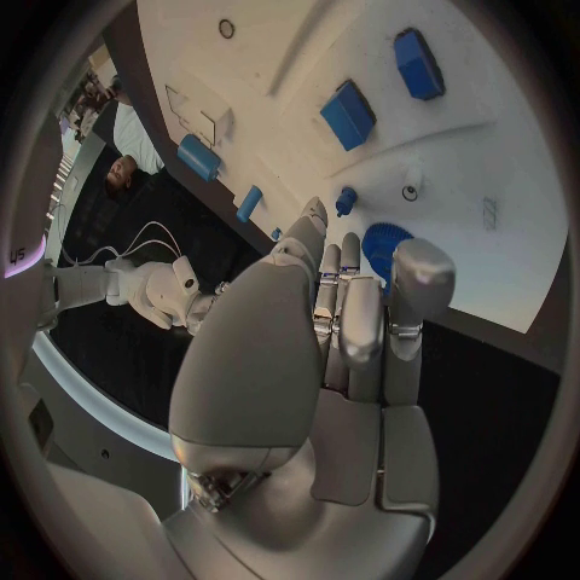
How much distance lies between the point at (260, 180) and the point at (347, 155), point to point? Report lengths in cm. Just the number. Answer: 11.7
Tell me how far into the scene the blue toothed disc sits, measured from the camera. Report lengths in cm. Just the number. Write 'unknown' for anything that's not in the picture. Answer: 12.7
